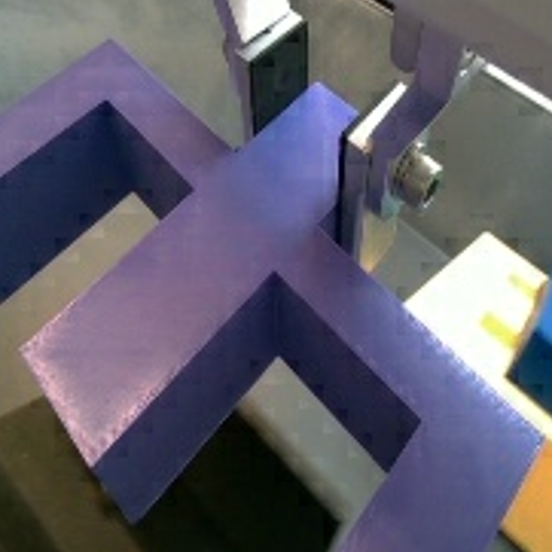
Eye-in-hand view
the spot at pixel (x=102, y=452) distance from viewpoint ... 9.7 centimeters
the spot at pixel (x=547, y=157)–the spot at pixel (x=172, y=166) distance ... 46.3 centimeters
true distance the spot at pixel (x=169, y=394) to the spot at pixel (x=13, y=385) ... 13.4 centimeters
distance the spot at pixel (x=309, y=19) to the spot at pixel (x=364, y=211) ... 52.8 centimeters
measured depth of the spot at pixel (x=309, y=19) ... 60.2 centimeters
